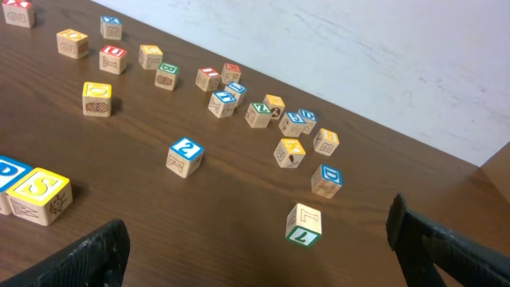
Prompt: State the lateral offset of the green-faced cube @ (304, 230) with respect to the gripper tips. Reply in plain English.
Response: Laterally, the green-faced cube @ (304, 230) lies away from the gripper tips by 53 mm to the right.

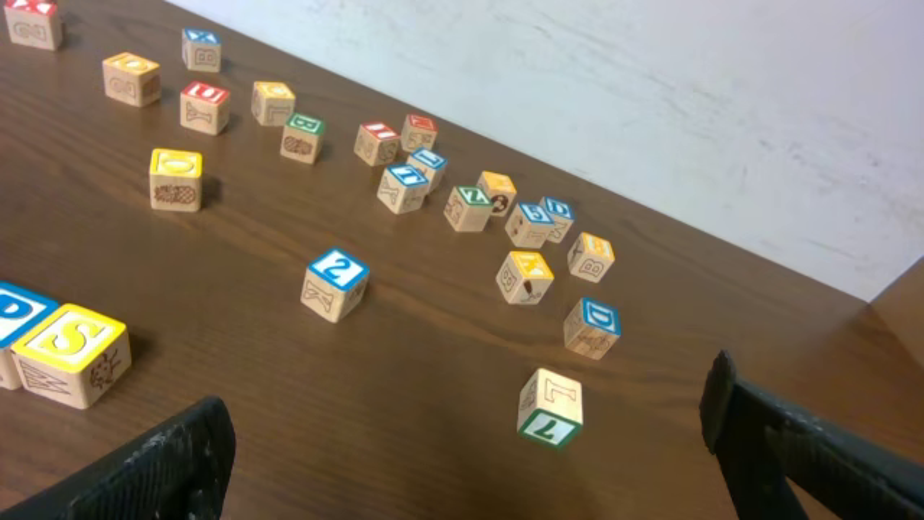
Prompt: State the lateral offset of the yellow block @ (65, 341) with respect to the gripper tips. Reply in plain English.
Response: Laterally, the yellow block @ (65, 341) lies away from the gripper tips by 172 mm to the left.

